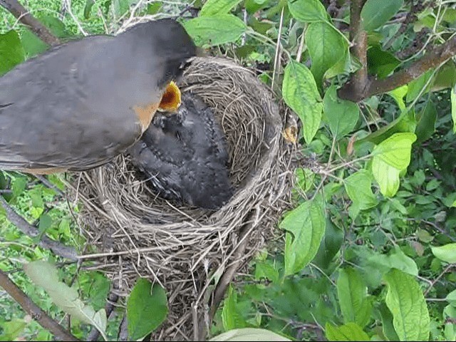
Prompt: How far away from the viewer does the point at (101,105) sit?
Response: roughly 30.7 inches

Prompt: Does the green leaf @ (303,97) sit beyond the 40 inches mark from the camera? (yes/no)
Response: no

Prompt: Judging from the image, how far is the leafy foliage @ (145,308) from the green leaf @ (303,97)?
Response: roughly 7.0 inches

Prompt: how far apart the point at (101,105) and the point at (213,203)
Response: roughly 5.4 inches

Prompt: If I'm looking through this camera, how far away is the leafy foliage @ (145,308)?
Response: roughly 22.2 inches

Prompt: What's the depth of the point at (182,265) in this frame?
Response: roughly 30.0 inches

